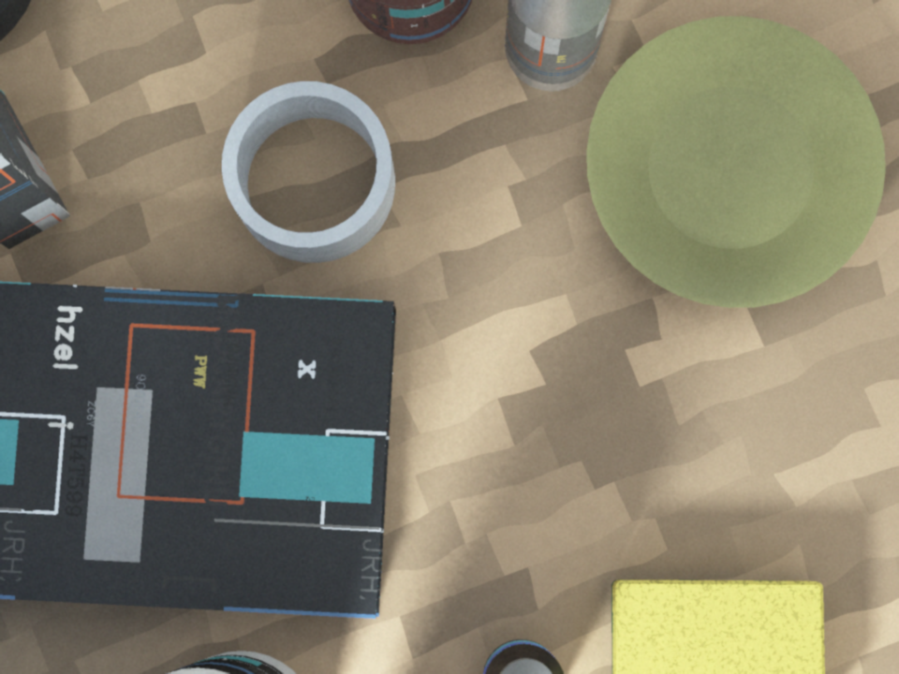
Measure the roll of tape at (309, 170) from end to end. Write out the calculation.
Real span: about 9.9 cm
Edges: (269, 90), (351, 252)
Span in the image = sqrt((351 - 269)^2 + (252 - 90)^2) = 182 px
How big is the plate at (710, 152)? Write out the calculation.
Real span: about 16.5 cm
Edges: (594, 114), (877, 209)
Span in the image = sqrt((877 - 594)^2 + (209 - 114)^2) = 299 px
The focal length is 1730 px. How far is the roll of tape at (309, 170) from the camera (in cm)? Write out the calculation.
Depth = focal length * real span / span in the image = 1730 * 9.9 / 182 = 94.1 cm
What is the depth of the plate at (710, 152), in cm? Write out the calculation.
Depth = focal length * real span / span in the image = 1730 * 16.5 / 299 = 95.5 cm
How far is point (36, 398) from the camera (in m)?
0.93
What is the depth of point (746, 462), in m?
0.96
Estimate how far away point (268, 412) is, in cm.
93.2
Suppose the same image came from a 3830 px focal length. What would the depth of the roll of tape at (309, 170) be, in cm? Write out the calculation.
Depth = focal length * real span / span in the image = 3830 * 9.9 / 182 = 208.3 cm
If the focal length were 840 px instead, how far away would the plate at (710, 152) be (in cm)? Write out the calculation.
Depth = focal length * real span / span in the image = 840 * 16.5 / 299 = 46.4 cm
